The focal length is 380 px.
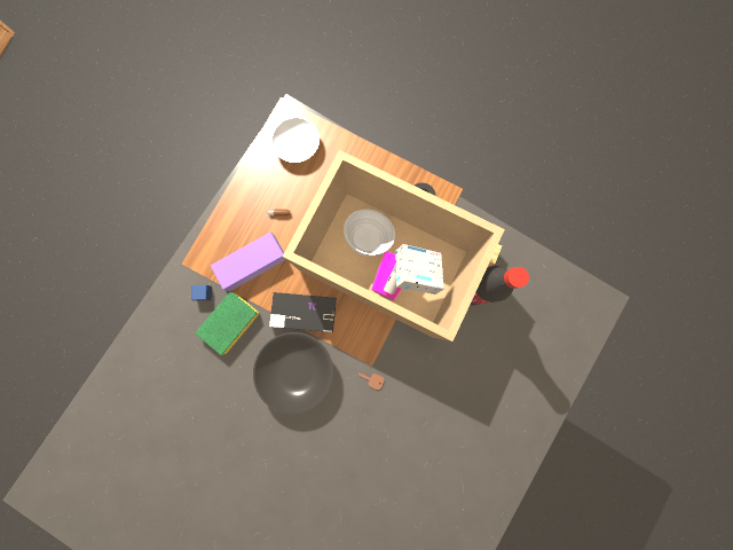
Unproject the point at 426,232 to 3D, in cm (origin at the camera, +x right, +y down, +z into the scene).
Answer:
(12.3, -8.8, 78.6)

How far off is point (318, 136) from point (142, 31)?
5.350 ft

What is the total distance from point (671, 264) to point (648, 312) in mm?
243

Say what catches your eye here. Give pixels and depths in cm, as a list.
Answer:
- block [249,261]: 74.1 cm
- bottle [499,284]: 58.8 cm
- box [419,269]: 64.8 cm
- bowl [294,139]: 81.1 cm

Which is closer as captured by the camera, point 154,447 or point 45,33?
point 154,447

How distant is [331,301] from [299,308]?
0.210 feet

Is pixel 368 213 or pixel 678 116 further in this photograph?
pixel 678 116

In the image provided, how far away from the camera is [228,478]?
2.397ft

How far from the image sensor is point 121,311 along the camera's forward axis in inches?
64.42

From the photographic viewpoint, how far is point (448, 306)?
2.275ft

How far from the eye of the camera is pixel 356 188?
0.736 metres

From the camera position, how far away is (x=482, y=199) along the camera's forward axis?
5.622 feet

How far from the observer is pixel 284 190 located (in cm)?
80.1

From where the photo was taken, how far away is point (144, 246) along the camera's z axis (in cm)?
167.1

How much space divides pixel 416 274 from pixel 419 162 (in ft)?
3.983

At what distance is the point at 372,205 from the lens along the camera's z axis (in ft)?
2.595

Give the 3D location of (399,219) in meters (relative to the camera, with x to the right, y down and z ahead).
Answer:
(0.067, -0.115, 0.793)
